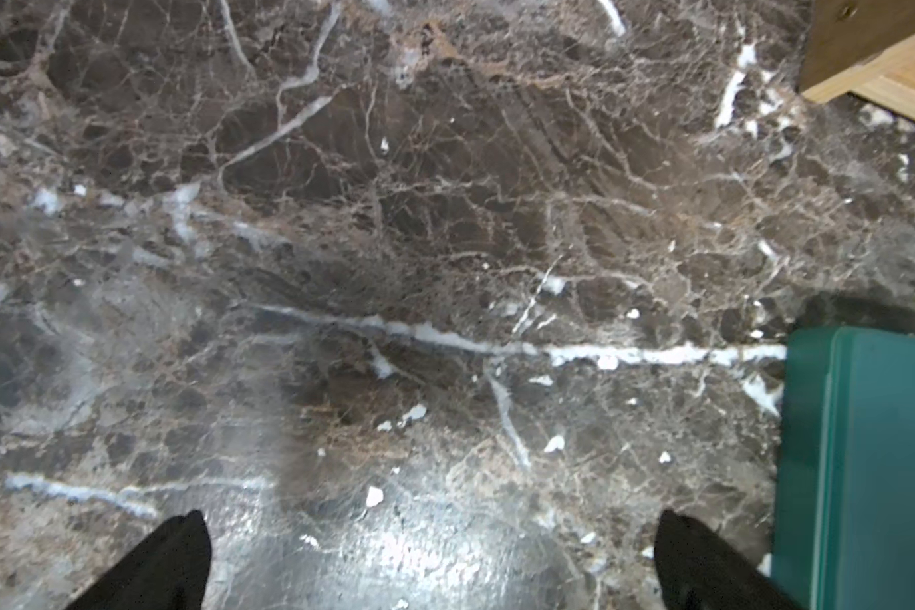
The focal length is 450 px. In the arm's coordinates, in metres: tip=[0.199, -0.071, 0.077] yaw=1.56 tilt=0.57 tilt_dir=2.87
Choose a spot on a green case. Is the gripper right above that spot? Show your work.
Green case: pixel (888, 490)
Where the gripper would land: (412, 451)
Error right in the picture ≈ 0.170 m
Error up in the picture ≈ -0.015 m
Picture right, in the arm's axes = (cos(yaw), sin(yaw)) = (cos(1.56), sin(1.56)) = (0.011, 1.000)
Picture up, in the arm's axes = (-sin(yaw), cos(yaw)) = (-1.000, 0.011)
Move = error right × picture right + error up × picture up = 0.170 × (0.011, 1.000) + (-0.015) × (-1.000, 0.011) = (0.017, 0.170) m
Goal = tip + move = (0.199, -0.071) + (0.017, 0.170) = (0.216, 0.099) m
Distance to move = √(0.017² + 0.170²) = 0.171 m
Lined up (within 0.02 m)? 0.171 ≥ 0.02, so no
